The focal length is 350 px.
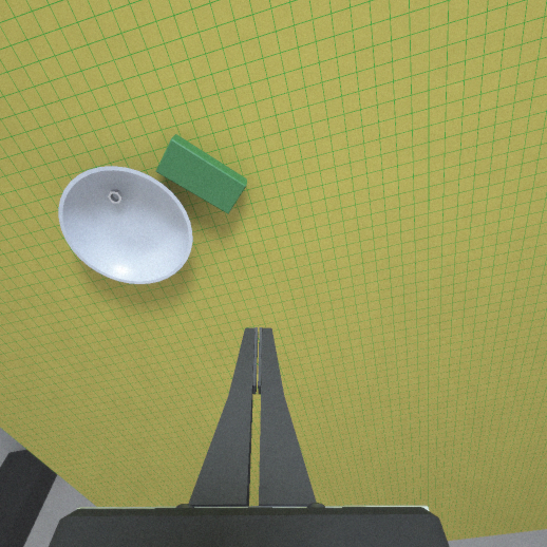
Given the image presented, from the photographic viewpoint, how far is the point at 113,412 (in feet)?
1.462

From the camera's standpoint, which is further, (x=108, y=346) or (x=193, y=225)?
(x=108, y=346)

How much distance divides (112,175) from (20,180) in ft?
0.265

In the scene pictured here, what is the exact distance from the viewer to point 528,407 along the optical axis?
0.464 metres

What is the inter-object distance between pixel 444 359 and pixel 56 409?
48.6 cm

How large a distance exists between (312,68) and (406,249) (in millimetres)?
174

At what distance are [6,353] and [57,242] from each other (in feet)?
0.568

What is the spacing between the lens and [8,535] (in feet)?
4.639

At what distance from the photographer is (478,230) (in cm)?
31.5

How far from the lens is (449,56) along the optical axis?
241mm

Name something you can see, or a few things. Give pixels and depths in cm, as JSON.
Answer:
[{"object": "block", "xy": [201, 174], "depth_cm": 26.2}, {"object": "bowl", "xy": [126, 227], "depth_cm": 29.8}, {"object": "nut", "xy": [113, 199], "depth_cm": 28.0}]

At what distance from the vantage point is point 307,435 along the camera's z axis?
48.7 centimetres

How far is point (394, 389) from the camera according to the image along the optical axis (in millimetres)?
435

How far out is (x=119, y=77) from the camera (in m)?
0.241

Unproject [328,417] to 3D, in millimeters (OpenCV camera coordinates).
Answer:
(75, 195, 465)

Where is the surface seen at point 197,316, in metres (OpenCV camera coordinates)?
(-0.079, 0.045, 0.360)

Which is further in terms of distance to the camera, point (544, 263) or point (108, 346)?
point (108, 346)
